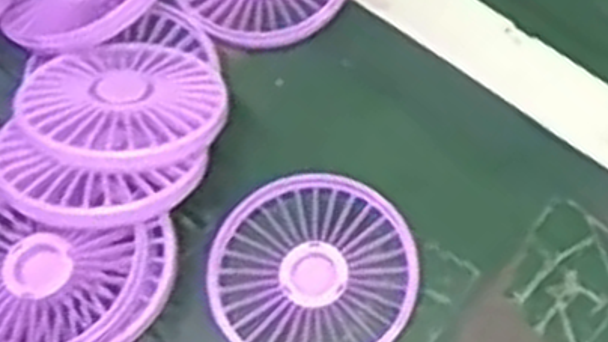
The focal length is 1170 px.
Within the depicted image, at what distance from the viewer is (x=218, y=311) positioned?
50.7 cm

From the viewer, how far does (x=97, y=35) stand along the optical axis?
0.528 metres

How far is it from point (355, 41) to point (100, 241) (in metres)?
0.157

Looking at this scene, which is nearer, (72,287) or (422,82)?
(72,287)

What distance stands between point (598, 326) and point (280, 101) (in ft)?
0.577

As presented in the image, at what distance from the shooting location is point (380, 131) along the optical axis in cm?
54.0

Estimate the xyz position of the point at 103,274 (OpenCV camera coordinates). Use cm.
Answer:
(-8.1, 4.2, 48.4)

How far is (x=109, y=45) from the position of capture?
53.1 cm

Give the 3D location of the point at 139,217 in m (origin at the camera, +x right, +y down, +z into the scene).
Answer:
(-0.066, 0.018, 0.477)

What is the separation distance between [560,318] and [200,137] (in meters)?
0.172

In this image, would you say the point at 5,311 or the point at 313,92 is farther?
the point at 313,92

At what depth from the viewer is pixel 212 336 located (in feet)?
1.651

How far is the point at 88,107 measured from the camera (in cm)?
50.3

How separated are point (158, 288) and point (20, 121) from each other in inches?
3.70

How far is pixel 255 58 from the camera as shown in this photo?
0.551 meters

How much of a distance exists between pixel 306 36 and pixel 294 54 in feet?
0.035

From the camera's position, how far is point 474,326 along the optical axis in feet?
1.652

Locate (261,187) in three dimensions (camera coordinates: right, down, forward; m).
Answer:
(-0.019, 0.007, 0.528)

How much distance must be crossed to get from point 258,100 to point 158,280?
0.337ft

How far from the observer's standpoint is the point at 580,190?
0.519 meters
